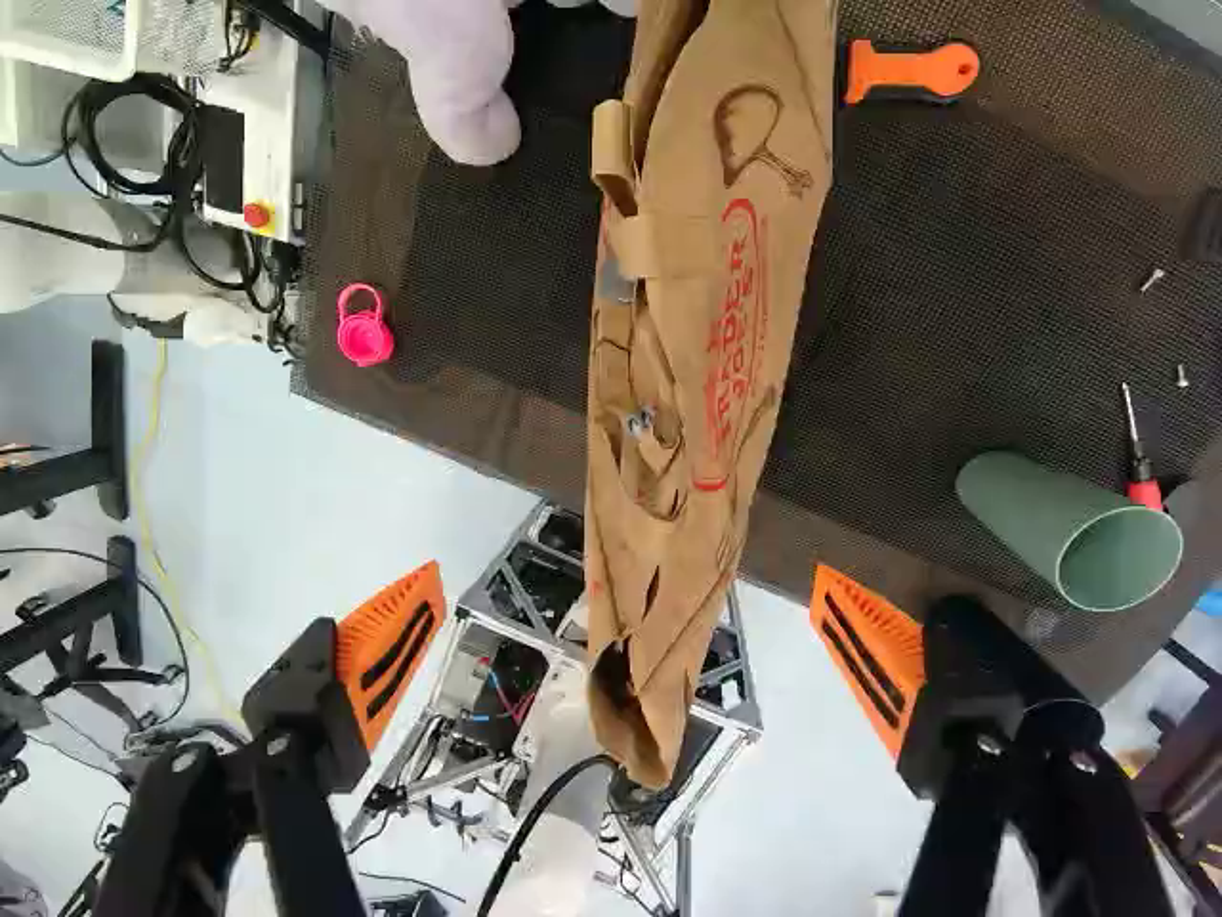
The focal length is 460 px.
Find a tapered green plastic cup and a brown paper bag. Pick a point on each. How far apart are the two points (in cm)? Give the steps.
Tapered green plastic cup: at (1104, 549), depth: about 38.4 cm
Brown paper bag: at (715, 144), depth: about 19.2 cm
Gap across the image: about 42.3 cm
Depth gap = 38.4 - 19.2 = 19.2 cm
Total distance = sqrt(gap across the image^2 + depth gap^2) = sqrt(42.3^2 + 19.2^2) = 46.5 cm
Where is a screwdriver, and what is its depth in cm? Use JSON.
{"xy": [1142, 488], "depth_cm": 45.9}
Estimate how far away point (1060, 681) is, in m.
0.408
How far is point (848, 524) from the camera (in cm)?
53.0
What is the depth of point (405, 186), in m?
0.459
